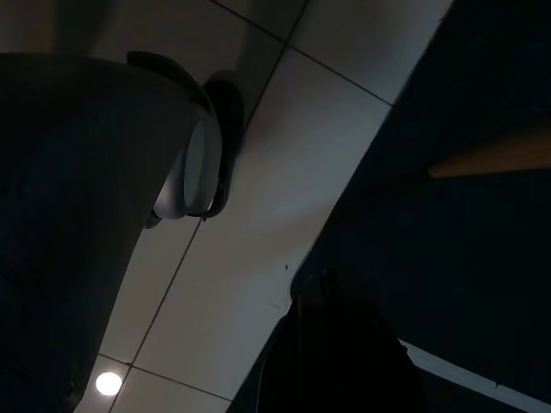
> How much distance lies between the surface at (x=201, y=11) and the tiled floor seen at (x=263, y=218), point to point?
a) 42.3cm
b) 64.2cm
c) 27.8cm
c
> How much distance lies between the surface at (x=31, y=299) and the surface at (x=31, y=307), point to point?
0.2cm.
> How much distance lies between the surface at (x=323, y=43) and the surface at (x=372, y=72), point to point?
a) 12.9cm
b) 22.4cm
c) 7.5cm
c
